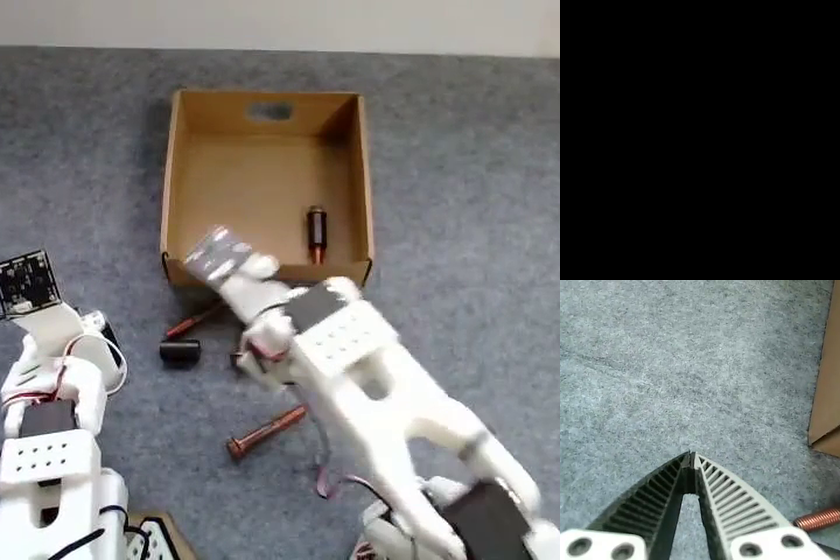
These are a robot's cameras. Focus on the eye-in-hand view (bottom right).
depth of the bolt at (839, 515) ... 0.146 m
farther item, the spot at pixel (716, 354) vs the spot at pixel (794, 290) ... The spot at pixel (794, 290)
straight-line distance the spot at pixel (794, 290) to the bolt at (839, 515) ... 0.179 m
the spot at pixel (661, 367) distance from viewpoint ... 0.181 m
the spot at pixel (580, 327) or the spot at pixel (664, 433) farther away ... The spot at pixel (580, 327)
